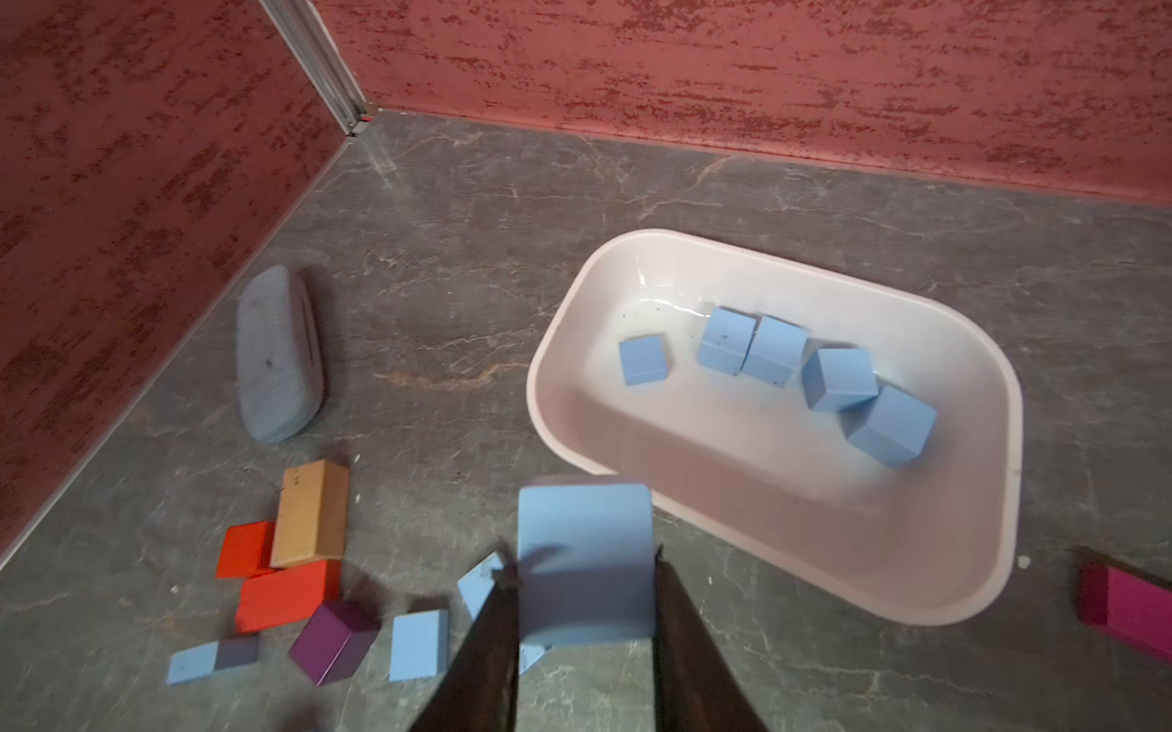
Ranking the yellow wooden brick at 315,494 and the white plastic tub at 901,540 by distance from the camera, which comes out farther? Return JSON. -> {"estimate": "yellow wooden brick"}
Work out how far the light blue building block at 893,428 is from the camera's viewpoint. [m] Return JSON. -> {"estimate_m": 0.238}
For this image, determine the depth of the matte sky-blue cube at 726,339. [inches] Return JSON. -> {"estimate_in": 10.9}
